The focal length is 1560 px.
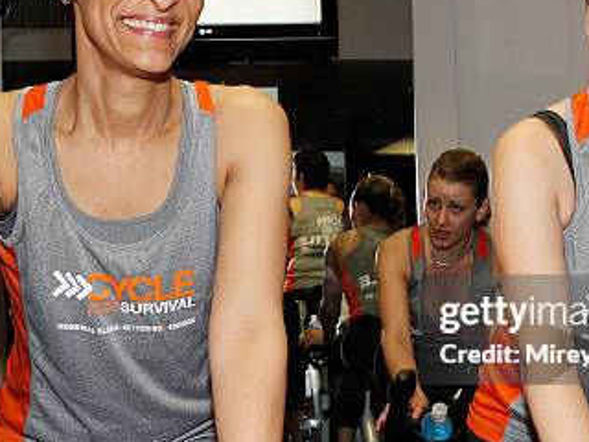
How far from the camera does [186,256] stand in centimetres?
191

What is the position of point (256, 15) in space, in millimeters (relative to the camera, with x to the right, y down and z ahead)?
(-123, -672, 5101)

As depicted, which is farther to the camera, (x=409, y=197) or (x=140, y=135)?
(x=409, y=197)

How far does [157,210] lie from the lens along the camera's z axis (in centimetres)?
193

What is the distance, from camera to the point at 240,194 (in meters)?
1.87

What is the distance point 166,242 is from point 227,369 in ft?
0.73

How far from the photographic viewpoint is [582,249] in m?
2.19

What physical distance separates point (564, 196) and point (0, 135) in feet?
2.53

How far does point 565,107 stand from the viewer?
225cm

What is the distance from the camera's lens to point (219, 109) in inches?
78.2

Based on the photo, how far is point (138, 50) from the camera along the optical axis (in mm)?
1919

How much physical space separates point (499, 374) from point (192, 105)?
2.34 feet

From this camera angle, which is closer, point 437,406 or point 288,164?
point 288,164

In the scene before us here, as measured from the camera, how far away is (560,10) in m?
5.38

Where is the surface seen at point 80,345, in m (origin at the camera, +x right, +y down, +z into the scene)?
(-0.27, 0.15, 1.94)

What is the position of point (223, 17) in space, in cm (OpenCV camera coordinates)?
(-23, -66, 509)

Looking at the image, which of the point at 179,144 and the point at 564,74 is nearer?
the point at 179,144

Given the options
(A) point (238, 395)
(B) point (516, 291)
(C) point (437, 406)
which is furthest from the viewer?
(C) point (437, 406)

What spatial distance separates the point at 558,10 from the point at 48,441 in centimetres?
374

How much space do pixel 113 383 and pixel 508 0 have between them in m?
3.68

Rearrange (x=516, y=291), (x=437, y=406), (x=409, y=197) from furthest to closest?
(x=409, y=197)
(x=437, y=406)
(x=516, y=291)

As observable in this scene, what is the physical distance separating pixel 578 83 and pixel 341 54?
0.86 metres

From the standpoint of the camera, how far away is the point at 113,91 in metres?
1.99
